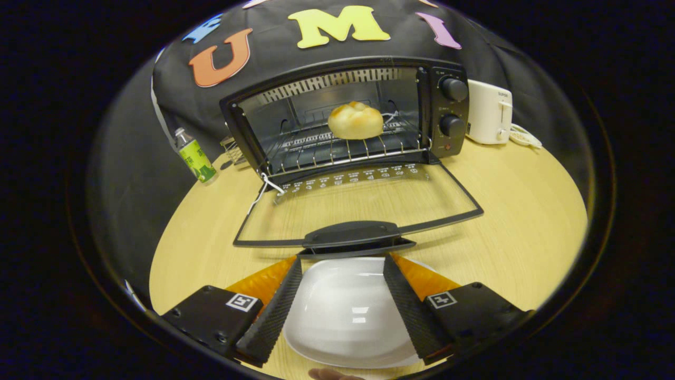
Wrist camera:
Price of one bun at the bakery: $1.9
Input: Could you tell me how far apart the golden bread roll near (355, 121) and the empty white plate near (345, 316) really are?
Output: I'd say 10.0 in.
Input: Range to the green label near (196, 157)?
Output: Looks like 12.5 in.
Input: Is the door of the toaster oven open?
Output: Yes, it's open.
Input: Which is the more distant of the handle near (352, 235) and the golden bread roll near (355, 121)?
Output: It's the golden bread roll.
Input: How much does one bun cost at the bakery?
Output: One bun costs $1.9 at the bakery.
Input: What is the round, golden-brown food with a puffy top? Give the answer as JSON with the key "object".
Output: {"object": "bread roll"}
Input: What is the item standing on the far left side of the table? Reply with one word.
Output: Bottle
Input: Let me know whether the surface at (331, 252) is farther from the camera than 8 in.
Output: no
